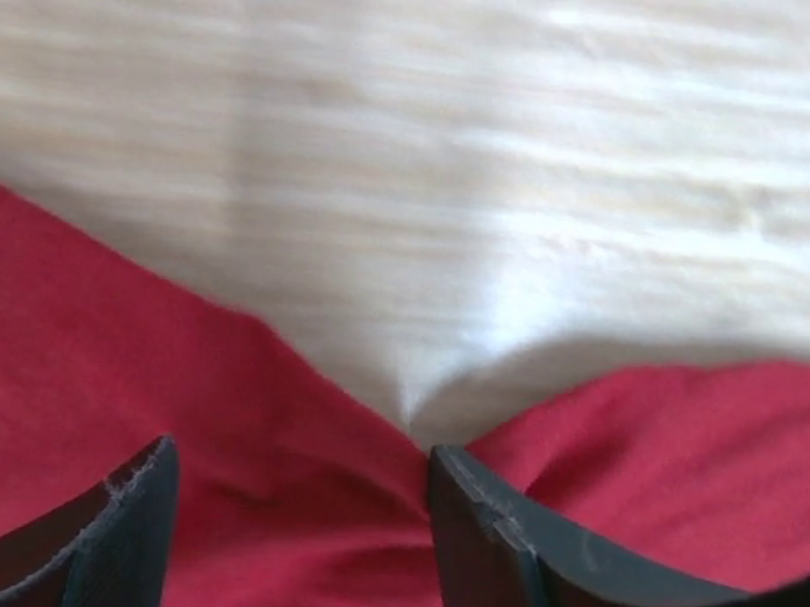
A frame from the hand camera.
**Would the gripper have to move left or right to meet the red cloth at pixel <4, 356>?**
left

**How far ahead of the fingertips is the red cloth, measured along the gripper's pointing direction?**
0.8 inches

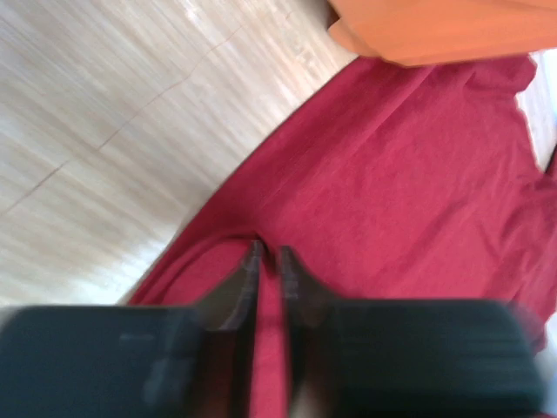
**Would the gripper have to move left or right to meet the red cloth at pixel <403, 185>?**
right

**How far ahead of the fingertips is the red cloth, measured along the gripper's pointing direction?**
3.9 inches

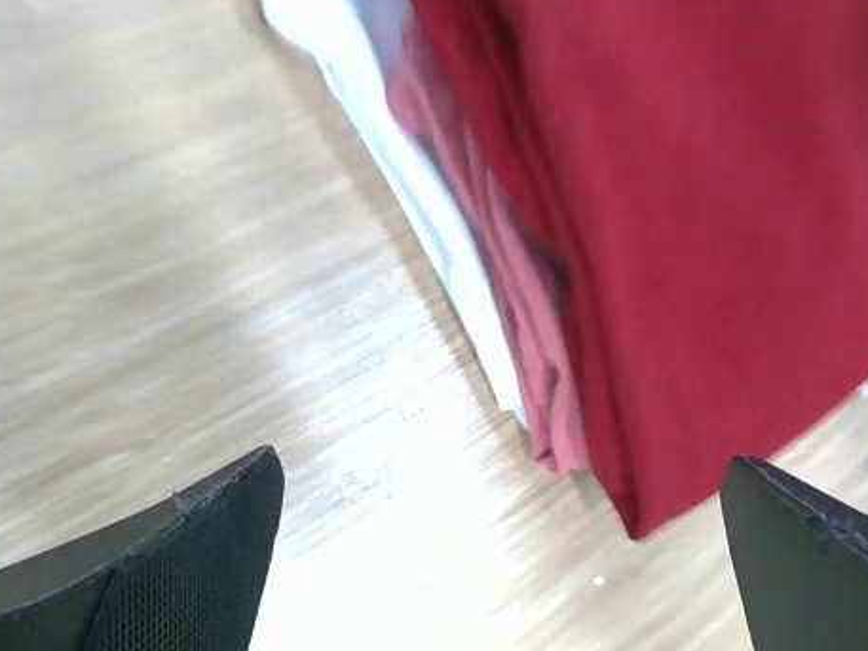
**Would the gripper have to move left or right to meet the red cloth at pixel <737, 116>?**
right

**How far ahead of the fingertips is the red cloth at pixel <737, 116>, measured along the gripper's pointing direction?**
6.5 inches

